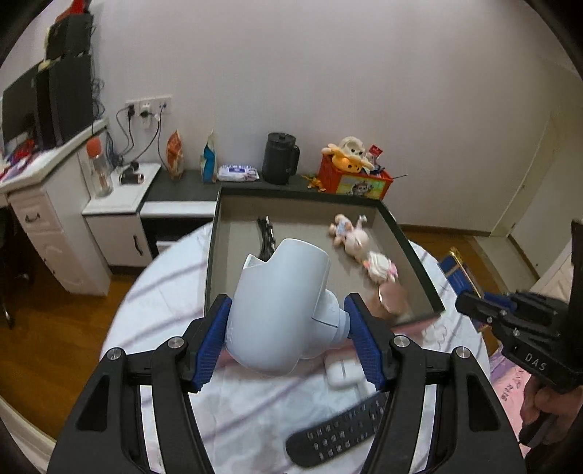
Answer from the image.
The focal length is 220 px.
In three-dimensional space, how far apart are point (x=171, y=158) and point (x=335, y=186)? -> 0.771 meters.
Camera-to-point (x=350, y=376) range? -> 0.197 meters.
Let me know the depth of point (x=452, y=252). -> 0.158 meters.
Please tell me the depth of point (x=335, y=186) as seen from the camera. -> 1.015 meters.
What distance is point (x=175, y=361) from the camera at? -> 0.064 meters.
what is distance of point (x=267, y=108) to the camera -> 0.915 meters.
What's the camera's distance to point (x=99, y=172)? -> 0.670 meters.
